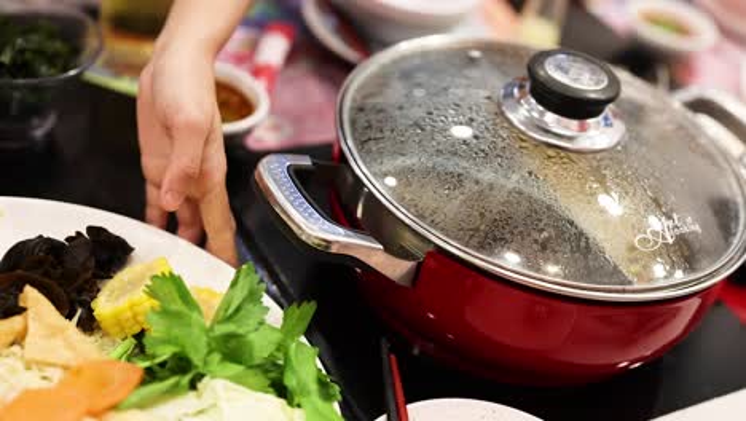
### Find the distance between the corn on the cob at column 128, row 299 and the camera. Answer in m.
0.855 metres

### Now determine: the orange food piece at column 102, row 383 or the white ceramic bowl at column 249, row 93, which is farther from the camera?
the white ceramic bowl

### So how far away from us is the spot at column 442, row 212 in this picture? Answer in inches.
34.9 inches

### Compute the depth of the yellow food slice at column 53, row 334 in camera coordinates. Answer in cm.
82.1 centimetres

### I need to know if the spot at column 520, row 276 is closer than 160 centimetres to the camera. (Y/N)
Y

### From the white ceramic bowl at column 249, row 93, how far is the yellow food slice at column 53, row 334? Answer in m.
0.361 metres

